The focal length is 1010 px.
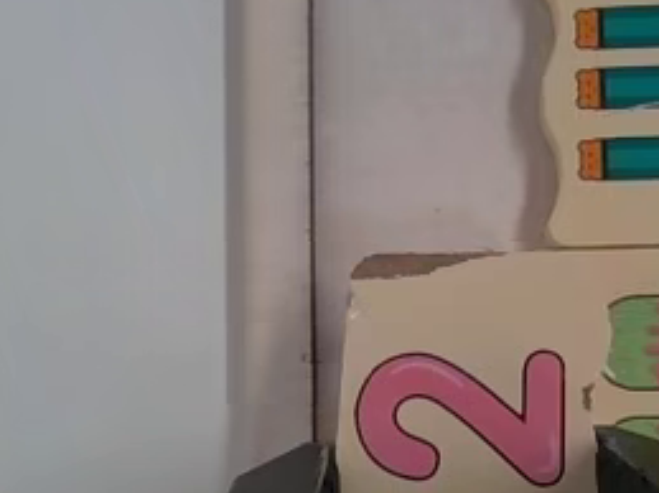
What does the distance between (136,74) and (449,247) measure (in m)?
0.046

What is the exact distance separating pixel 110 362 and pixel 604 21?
0.074m

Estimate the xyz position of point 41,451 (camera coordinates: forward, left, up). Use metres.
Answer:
(0.129, 0.037, -0.026)

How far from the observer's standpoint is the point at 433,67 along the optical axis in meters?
0.126

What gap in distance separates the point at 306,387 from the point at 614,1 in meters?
0.060

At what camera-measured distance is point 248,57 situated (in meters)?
0.130

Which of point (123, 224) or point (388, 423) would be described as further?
point (123, 224)

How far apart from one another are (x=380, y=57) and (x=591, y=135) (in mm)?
28

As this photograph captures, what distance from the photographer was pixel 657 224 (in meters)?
0.119

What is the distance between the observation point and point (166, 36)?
5.23 inches

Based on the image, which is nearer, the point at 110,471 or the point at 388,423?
the point at 388,423

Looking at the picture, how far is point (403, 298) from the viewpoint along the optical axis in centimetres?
10.2

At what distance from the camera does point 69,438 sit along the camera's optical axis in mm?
129

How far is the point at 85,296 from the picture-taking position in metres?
0.131

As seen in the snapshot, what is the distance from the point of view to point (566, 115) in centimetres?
12.2

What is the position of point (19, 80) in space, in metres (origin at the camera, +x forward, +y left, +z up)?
(0.135, 0.040, 0.021)

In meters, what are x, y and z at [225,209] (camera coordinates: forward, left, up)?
(0.129, 0.013, 0.004)

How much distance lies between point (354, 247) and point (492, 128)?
0.073 ft

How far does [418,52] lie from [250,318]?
3.9 cm

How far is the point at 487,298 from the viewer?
0.101 metres
